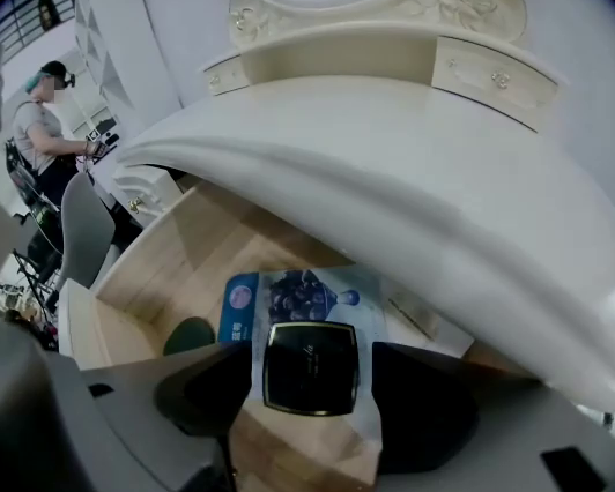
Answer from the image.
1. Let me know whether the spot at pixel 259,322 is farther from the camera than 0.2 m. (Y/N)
N
